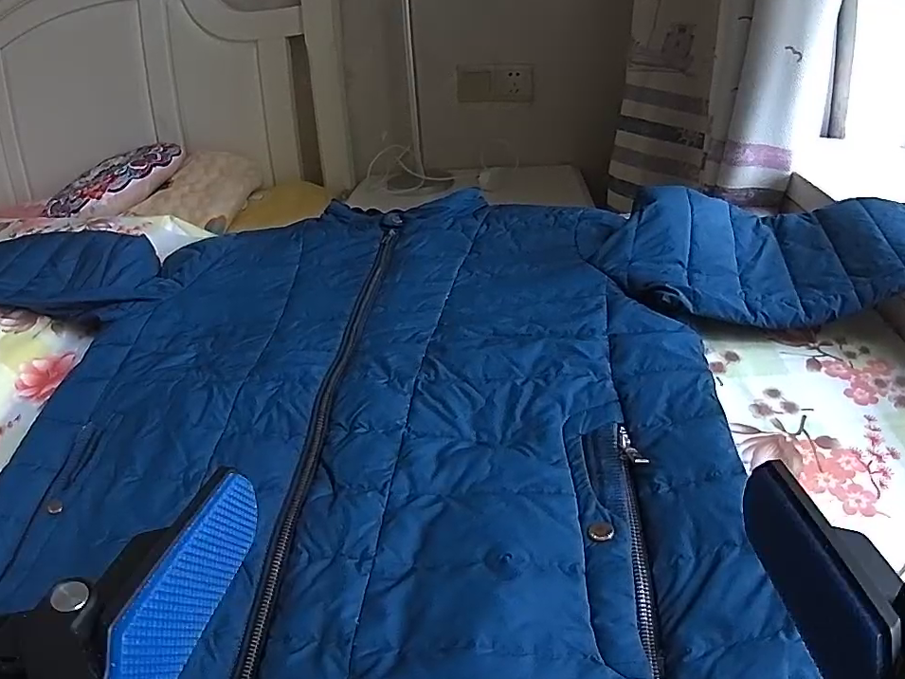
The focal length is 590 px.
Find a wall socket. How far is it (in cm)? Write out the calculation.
Pixel: (505, 82)
Edge pixels: (456, 83), (533, 83)
Apparent size = 533 - 456 = 77 px
True size ≈ 17.3 cm
Depth = focal length · true size / apparent size = 590 · 17.3 / 77 = 132.6 cm
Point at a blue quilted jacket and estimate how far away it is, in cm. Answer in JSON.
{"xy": [532, 659], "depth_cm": 20.6}
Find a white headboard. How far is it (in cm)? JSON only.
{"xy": [116, 51], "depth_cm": 112.6}
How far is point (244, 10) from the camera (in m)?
1.137
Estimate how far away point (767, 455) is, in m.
0.341
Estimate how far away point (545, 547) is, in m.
0.264
